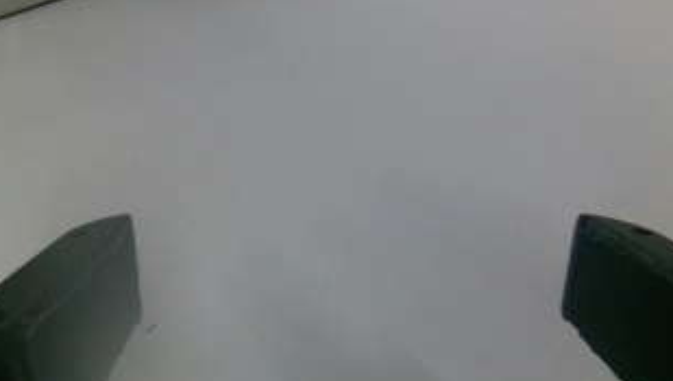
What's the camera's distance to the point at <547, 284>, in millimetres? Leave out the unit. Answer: 162
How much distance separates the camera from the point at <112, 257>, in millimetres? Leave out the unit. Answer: 77
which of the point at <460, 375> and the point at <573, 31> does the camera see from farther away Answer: point at <573, 31>
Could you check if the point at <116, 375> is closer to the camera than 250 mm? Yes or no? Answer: yes
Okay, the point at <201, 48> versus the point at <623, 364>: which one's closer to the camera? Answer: point at <623, 364>
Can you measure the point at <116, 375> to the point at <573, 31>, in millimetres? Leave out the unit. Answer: 281
